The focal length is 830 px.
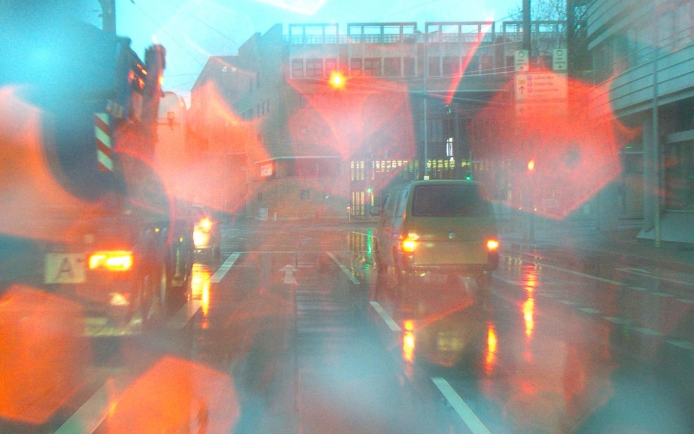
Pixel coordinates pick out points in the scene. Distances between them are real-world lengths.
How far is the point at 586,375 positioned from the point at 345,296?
23473 millimetres

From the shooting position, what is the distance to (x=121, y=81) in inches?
351

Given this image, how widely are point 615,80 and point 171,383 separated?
101 feet

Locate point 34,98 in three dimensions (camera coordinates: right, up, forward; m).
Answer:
(-3.31, 1.20, 8.67)

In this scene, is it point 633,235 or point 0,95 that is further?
point 633,235

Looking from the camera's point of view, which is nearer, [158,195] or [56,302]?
[56,302]

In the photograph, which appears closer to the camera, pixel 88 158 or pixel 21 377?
pixel 21 377

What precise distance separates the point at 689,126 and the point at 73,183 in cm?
2360

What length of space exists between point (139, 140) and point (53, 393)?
8.87 ft

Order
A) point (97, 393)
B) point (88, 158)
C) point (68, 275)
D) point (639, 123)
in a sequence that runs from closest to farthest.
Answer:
point (97, 393) → point (68, 275) → point (88, 158) → point (639, 123)

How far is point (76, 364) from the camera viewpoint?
7889 millimetres

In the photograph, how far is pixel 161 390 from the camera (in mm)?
8072

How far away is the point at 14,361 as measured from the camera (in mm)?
8319

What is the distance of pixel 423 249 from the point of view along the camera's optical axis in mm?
14554

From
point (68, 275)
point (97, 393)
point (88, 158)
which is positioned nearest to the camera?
point (97, 393)

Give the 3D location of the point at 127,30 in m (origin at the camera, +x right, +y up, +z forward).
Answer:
(-2.39, 1.94, 8.97)

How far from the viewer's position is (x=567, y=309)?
35.6m

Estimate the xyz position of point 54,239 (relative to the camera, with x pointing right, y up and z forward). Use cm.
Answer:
(-291, -22, 820)

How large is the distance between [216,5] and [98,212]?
8.14ft

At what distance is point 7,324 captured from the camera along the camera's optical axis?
8094mm

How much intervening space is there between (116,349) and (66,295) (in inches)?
28.6

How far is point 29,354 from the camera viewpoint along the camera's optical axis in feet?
26.0

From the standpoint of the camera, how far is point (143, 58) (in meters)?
8.92
